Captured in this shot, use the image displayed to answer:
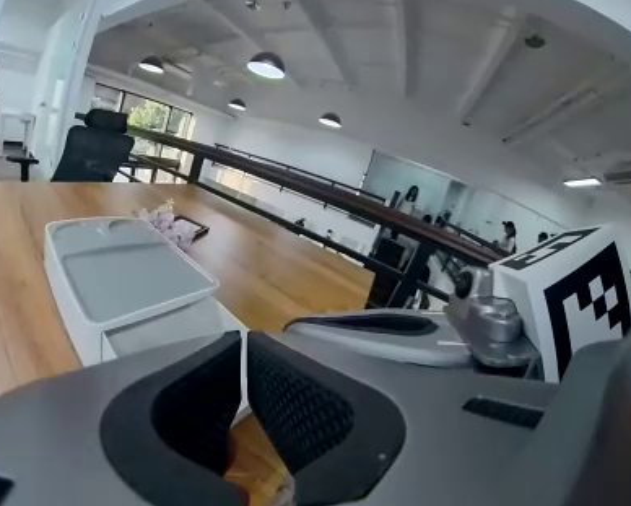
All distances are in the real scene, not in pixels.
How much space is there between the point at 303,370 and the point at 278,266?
0.629m

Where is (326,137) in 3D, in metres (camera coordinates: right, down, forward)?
(0.353, -2.746, 5.612)

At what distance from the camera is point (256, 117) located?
5.478m

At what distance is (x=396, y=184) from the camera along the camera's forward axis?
19.998 feet

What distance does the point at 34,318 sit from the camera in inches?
7.57

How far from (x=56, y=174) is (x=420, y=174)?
6.670 meters

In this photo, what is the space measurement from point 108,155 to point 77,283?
1.565 metres

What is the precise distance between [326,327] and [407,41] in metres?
4.800

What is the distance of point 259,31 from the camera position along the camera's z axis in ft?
10.864

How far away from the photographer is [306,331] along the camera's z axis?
0.451 feet

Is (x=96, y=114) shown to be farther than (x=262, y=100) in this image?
No

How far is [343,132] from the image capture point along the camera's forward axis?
5533mm

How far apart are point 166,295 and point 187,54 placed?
6.500m

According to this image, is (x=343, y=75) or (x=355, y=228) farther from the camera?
(x=355, y=228)

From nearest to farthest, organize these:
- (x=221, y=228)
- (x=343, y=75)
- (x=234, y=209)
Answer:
1. (x=221, y=228)
2. (x=234, y=209)
3. (x=343, y=75)

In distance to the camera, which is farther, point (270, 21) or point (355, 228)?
point (355, 228)

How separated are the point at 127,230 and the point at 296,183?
84.9 cm

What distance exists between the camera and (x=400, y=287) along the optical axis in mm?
1090

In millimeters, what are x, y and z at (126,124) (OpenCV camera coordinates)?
(-1307, -915, 1238)

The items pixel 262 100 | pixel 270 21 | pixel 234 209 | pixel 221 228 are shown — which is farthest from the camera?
pixel 262 100

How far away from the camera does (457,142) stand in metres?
5.170

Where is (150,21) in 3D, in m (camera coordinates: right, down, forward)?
(-2.930, -4.583, 2.788)

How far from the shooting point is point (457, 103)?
14.687ft
